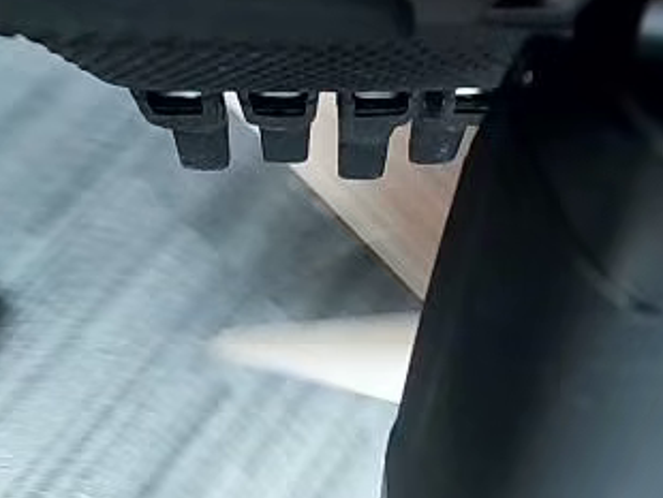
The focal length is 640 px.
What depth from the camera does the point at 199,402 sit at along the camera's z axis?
1.955 feet

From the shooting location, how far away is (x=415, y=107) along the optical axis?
12.8 cm

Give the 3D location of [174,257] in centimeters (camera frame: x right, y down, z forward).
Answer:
(-14.8, 0.9, 60.0)

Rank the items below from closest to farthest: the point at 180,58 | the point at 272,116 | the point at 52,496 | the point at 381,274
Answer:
the point at 180,58 < the point at 272,116 < the point at 52,496 < the point at 381,274

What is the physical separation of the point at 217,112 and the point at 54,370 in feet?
1.59

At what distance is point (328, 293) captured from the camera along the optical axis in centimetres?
66.4

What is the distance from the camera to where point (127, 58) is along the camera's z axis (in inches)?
3.03

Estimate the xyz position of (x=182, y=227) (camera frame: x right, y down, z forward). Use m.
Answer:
(-0.142, -0.020, 0.607)

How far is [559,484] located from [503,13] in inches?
1.49

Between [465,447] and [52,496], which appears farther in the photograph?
[52,496]

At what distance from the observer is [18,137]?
55.3 centimetres

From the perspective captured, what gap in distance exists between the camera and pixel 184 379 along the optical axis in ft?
1.94

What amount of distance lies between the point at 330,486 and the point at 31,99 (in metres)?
0.46

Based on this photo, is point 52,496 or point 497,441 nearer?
point 497,441

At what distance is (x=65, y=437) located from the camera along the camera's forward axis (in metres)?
0.55

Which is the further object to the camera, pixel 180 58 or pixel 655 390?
pixel 180 58

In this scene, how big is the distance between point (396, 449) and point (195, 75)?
0.172 ft

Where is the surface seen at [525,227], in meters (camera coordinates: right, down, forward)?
(0.014, -0.002, 0.048)

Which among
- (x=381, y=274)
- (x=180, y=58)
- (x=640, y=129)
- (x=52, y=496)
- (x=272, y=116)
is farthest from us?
(x=381, y=274)

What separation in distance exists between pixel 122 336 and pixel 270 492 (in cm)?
20.9

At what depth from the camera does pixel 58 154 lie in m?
0.57

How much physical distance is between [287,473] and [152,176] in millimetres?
317

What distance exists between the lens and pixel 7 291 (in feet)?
1.76
